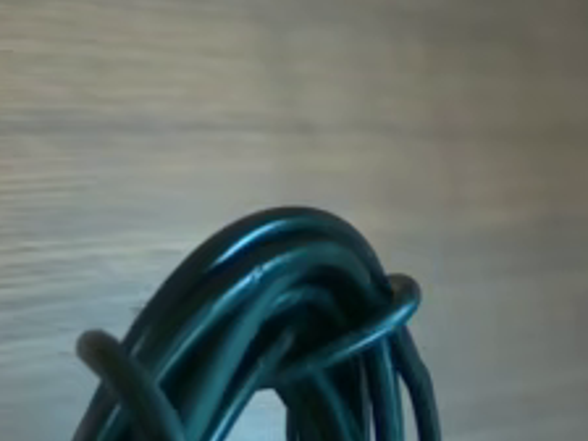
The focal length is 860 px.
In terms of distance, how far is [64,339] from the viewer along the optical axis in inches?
10.50

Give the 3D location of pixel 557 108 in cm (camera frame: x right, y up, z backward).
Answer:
(14.0, 6.0, -51.9)

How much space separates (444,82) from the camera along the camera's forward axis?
0.45 metres

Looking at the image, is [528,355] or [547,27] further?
[547,27]

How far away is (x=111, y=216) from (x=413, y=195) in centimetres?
16.5

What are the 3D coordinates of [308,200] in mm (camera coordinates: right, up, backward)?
(4, 8, -362)

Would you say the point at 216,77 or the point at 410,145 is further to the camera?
the point at 410,145

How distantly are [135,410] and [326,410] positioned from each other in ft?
0.17

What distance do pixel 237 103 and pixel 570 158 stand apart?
0.24 metres

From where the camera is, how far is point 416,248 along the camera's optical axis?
15.85 inches

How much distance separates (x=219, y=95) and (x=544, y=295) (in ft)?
0.70

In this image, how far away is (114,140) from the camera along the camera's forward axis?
11.88 inches

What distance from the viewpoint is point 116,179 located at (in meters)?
0.30

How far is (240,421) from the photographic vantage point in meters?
0.31

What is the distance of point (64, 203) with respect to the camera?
0.920 ft

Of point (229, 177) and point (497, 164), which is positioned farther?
point (497, 164)

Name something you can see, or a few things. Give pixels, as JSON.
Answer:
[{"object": "coil", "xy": [269, 439]}]

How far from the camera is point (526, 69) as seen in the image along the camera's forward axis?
0.51 m
